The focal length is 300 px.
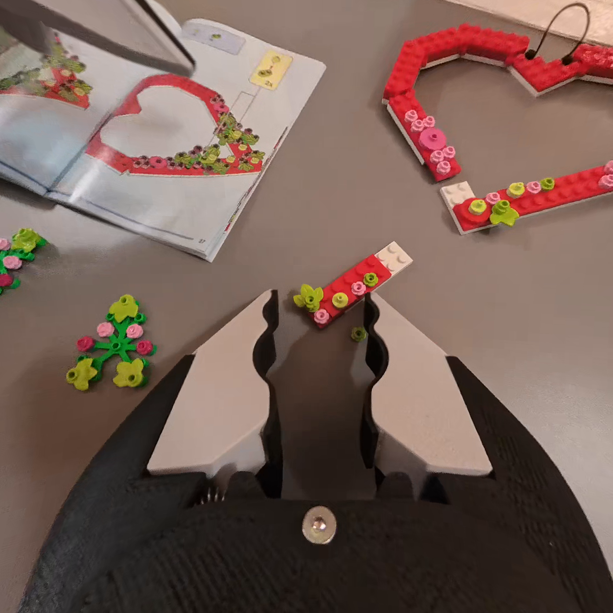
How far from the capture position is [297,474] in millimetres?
133

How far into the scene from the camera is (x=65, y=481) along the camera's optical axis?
143 mm

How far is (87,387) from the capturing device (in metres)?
0.151

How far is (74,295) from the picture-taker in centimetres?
17.7

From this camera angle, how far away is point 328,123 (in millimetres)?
205

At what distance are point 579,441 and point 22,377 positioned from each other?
278 millimetres

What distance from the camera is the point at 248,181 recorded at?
0.191 m

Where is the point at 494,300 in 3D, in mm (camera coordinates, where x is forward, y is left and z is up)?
(152, -100, 3)

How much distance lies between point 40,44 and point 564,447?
0.265 metres

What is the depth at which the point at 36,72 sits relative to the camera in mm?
212

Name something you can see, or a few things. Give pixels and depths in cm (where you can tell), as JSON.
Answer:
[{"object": "loose green stud", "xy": [358, 334]}, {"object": "short red segment", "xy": [345, 289], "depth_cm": 15.7}, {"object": "open booklet", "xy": [161, 140], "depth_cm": 20.6}]

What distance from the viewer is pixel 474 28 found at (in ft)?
0.673

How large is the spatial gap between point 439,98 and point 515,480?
0.235 meters

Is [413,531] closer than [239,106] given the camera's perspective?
Yes

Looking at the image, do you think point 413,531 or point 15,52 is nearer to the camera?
point 413,531

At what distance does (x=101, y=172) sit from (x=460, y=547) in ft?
0.824

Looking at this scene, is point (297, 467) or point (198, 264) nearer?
point (297, 467)

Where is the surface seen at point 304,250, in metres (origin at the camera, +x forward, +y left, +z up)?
(0.173, 0.000, 0.032)
